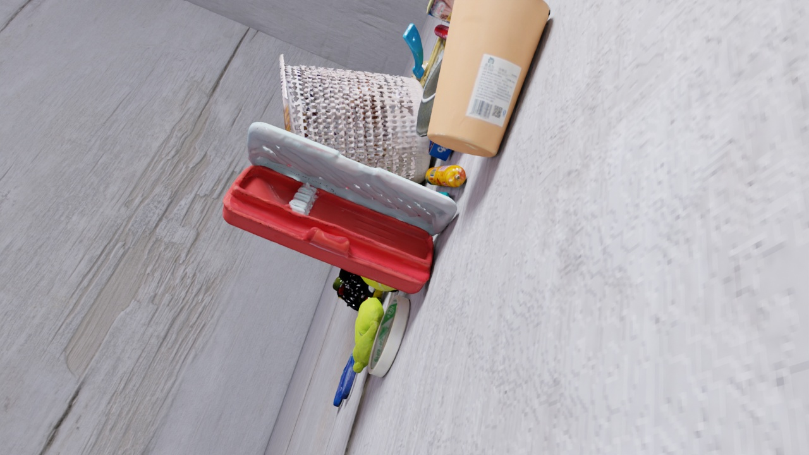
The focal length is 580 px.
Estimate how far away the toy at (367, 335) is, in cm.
69.4
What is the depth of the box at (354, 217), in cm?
53.4
